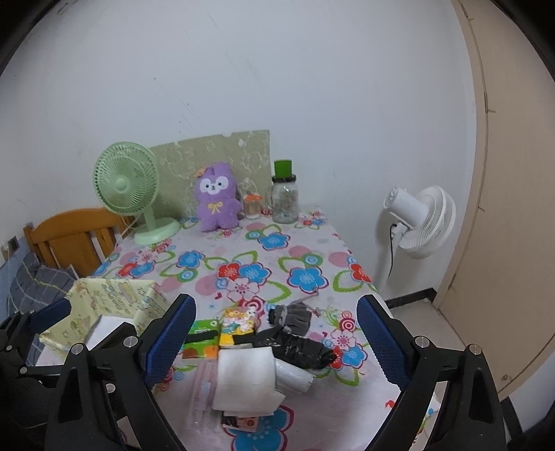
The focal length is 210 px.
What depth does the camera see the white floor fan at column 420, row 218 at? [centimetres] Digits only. 63.5
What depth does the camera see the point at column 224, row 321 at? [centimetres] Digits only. 31.0
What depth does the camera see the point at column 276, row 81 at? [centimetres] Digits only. 57.4
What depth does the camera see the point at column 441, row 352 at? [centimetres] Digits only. 5.5
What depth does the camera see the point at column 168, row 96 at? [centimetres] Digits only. 55.0
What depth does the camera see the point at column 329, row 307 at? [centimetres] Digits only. 35.2
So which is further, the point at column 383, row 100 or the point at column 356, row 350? point at column 383, row 100
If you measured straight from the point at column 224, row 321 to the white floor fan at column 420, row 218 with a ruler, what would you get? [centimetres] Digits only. 70.9
